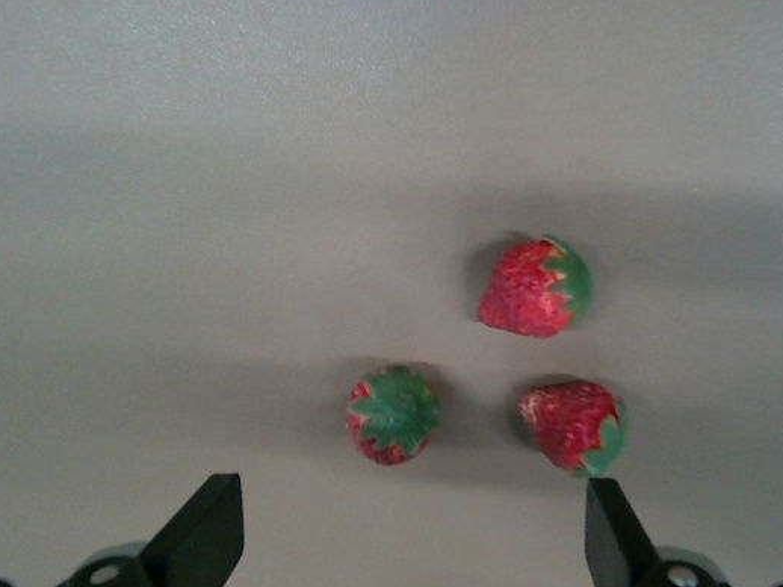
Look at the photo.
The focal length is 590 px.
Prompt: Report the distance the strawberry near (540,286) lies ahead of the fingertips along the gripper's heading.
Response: about 1.9 cm

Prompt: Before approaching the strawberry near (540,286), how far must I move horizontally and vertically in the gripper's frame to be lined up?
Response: 3.5 cm to the right and 5.5 cm up

